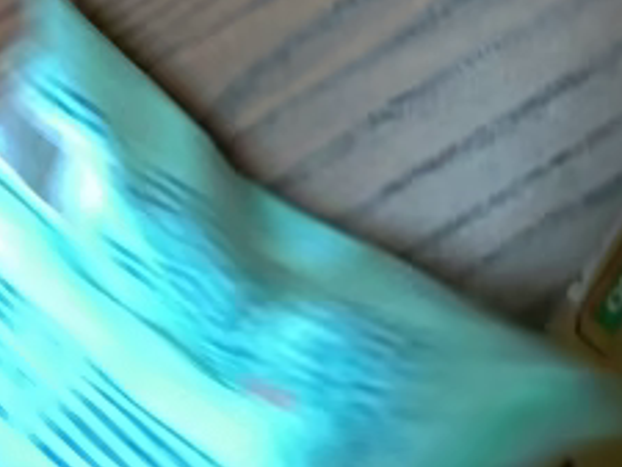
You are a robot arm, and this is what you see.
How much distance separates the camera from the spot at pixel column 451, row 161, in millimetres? 150 mm
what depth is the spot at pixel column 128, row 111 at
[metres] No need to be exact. 0.16 m
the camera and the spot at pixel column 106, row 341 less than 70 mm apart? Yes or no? no
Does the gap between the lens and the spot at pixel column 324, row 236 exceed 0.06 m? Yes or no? yes
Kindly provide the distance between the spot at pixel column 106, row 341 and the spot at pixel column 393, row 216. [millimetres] 55 mm
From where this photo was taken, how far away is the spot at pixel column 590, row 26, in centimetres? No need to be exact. 14 cm
